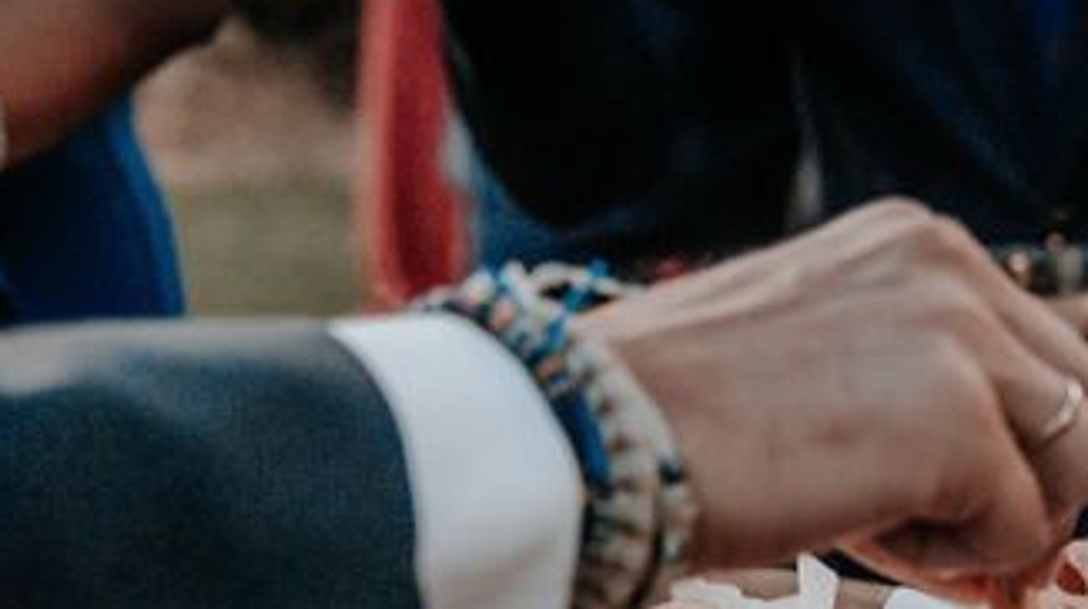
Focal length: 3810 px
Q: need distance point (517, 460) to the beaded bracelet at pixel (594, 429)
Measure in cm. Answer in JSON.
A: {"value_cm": 2.2}
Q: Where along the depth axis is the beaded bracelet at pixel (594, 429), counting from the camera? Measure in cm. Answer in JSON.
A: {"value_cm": 75.5}
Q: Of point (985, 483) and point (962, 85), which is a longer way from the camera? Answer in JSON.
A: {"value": "point (962, 85)"}
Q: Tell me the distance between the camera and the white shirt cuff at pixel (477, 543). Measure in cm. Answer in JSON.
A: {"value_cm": 73.5}
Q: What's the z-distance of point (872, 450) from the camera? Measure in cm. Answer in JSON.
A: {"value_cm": 77.2}
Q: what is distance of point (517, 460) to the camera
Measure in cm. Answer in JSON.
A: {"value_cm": 74.0}
